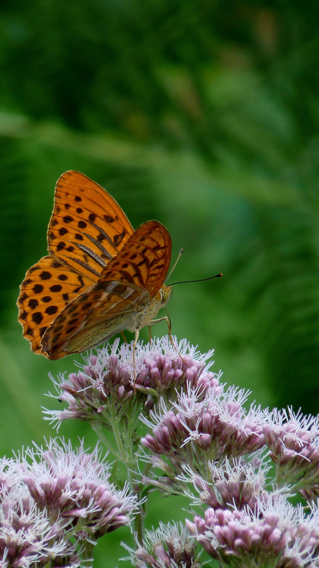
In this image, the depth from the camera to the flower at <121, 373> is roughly 0.206m.
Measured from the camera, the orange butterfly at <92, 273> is 0.221m away.
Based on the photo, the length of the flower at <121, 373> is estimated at 0.045m.
